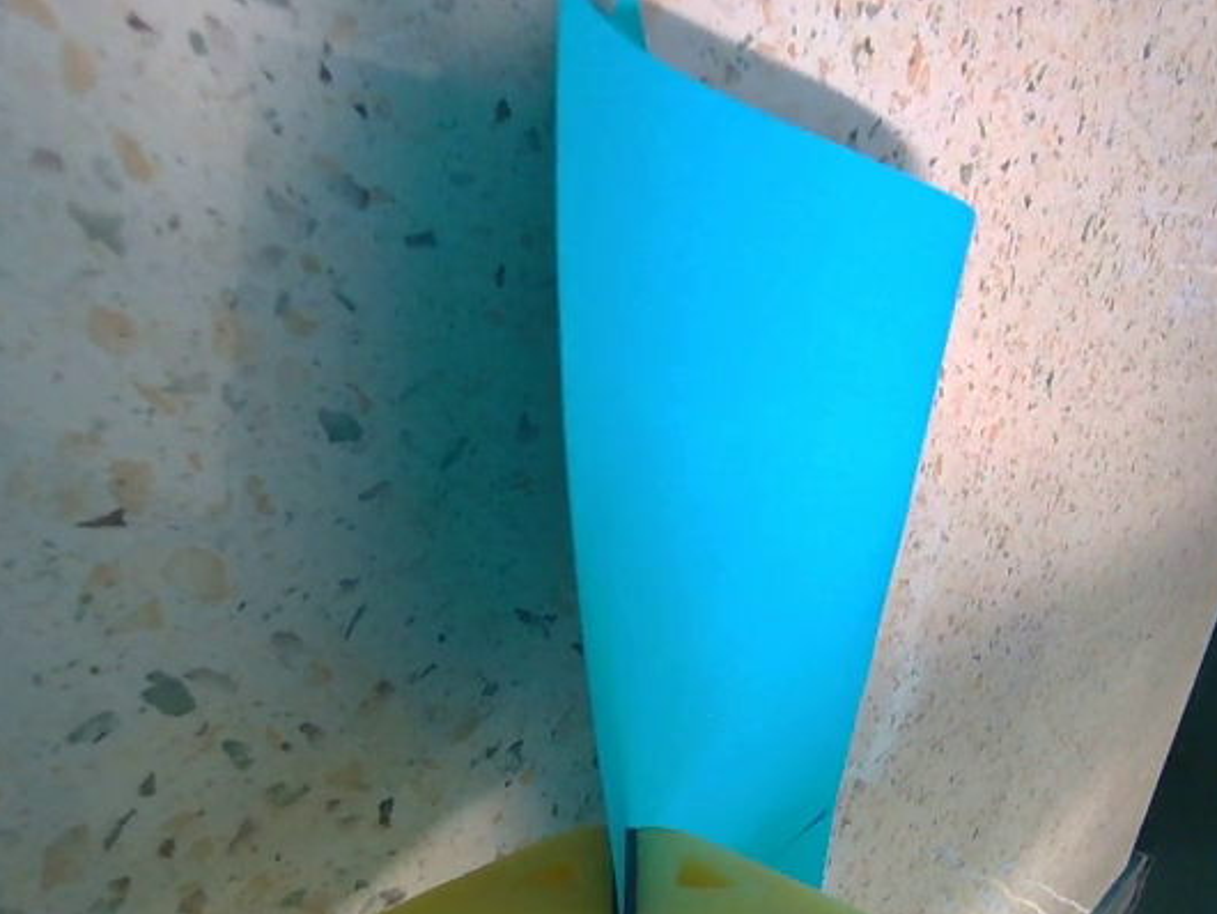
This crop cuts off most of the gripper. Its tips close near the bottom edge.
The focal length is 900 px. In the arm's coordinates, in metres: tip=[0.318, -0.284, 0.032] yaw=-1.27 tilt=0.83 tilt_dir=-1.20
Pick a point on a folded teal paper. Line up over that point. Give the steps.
Folded teal paper: at (742, 527)
Where the gripper would land: (496, 786)
Offset right in the image ~ 0.037 m
Offset up in the image ~ 0.024 m
Image right, in the arm's axes = (cos(yaw), sin(yaw)) = (cos(-1.27), sin(-1.27)) = (0.296, -0.955)
Image up, in the arm's axes = (-sin(yaw), cos(yaw)) = (0.955, 0.296)
Move = offset right * image right + offset up * image up = 0.037 * (0.296, -0.955) + 0.024 * (0.955, 0.296) = (0.034, -0.028) m
Goal = tip + move = (0.318, -0.284) + (0.034, -0.028) = (0.352, -0.312) m
Length of the move = sqrt(0.034**2 + (-0.028)**2) = 0.044 m
Lined up to begin with (within 0.02 m)? 0.044 >= 0.02, so no
